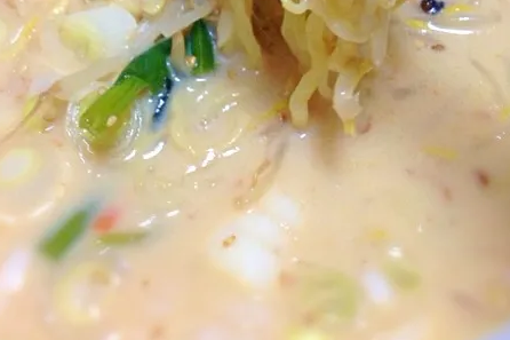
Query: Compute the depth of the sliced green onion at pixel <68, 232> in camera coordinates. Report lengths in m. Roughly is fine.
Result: It's 0.30 m away.
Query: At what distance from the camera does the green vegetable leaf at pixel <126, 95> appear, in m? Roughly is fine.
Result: Maybe 0.31 m.
